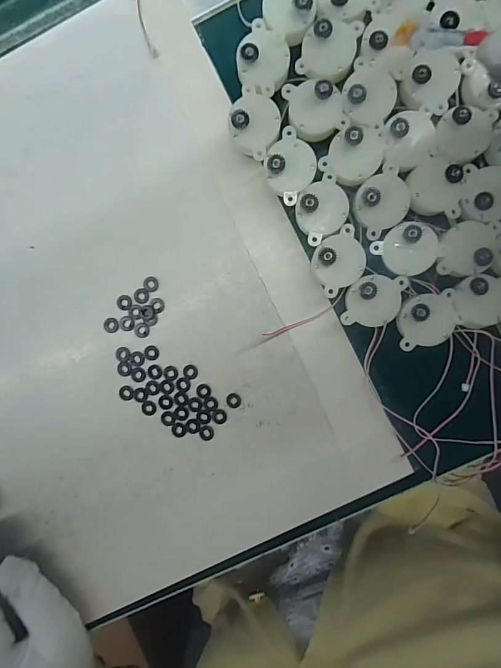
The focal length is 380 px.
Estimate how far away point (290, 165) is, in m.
0.23
